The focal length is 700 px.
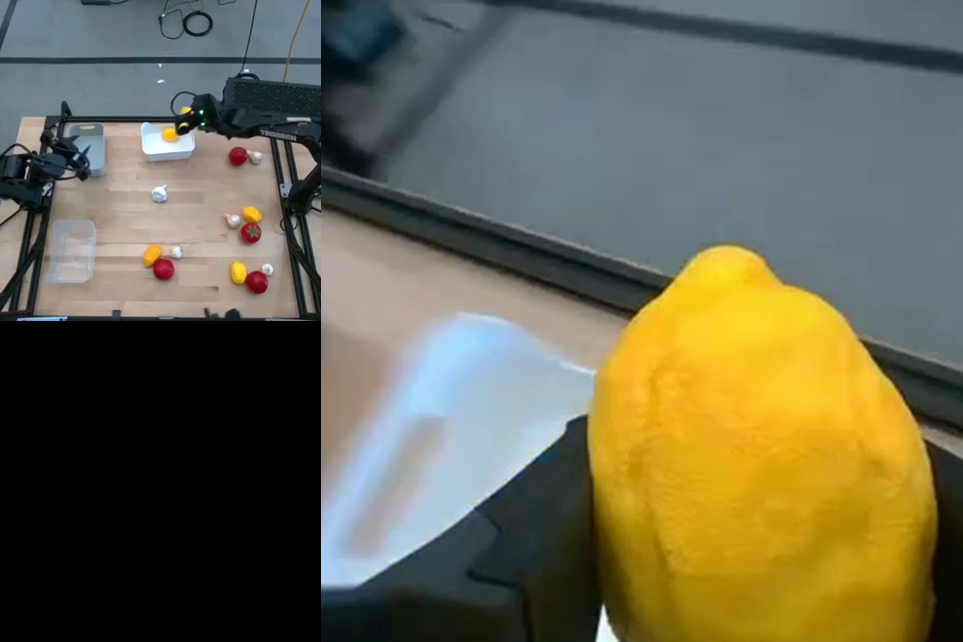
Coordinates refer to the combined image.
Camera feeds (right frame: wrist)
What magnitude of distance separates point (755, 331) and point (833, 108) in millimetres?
1562

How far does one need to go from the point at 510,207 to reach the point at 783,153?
2.104 ft

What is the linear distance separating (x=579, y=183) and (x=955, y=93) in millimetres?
847

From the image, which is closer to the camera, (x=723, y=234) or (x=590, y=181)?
(x=723, y=234)

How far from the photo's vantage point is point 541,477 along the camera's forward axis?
86mm

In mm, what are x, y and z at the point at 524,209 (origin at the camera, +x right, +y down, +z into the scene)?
(-270, -258, 1648)

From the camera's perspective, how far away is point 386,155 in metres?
1.914

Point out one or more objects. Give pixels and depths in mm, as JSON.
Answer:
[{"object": "lemon", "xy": [762, 488], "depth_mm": 73}]

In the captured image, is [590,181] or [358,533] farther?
[590,181]

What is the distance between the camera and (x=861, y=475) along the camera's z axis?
0.242 ft

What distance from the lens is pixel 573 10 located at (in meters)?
2.003

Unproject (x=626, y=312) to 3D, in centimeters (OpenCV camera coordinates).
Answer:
(-0.7, -0.4, 34.9)

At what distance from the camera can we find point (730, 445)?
0.247 feet

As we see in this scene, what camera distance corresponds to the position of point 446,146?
1.854 m

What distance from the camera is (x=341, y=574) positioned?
244 mm

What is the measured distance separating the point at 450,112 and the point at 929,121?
4.032 feet

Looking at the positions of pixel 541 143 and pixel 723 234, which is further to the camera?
pixel 541 143

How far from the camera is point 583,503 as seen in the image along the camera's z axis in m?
0.080
